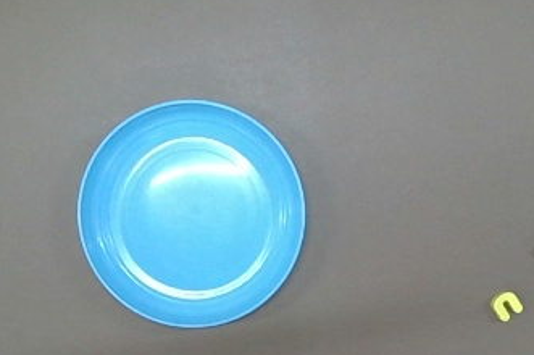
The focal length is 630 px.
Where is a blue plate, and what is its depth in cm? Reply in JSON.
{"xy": [192, 200], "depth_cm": 55.7}
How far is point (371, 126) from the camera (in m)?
0.562
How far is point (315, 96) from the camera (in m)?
0.558
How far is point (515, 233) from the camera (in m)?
0.576
